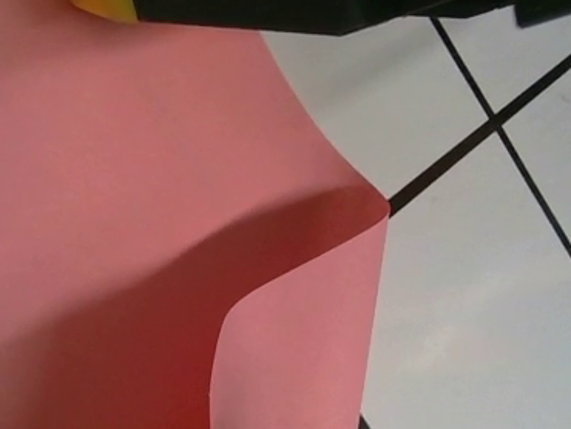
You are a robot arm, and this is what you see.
For this image, determine the depth of the spot at pixel (196, 97).
Answer:
Around 13.3cm.
Does the spot at pixel (207, 425) sit beyond the 5.2cm mark from the camera? Reply YES or NO.
Answer:
YES.
What's the 3D distance the spot at pixel (51, 317) to the spot at pixel (564, 164)?
Answer:
Around 17.1cm.
What distance separates the spot at pixel (381, 361) from the spot at pixel (175, 94)?
Answer:
Around 7.5cm.
Which sits closer to the camera, the spot at pixel (51, 317) or the spot at pixel (564, 164), in this frame?
Answer:
The spot at pixel (51, 317).
Compared with the spot at pixel (381, 361), is the spot at pixel (304, 408) closer to the camera? Reply YES or NO.
Answer:
YES.
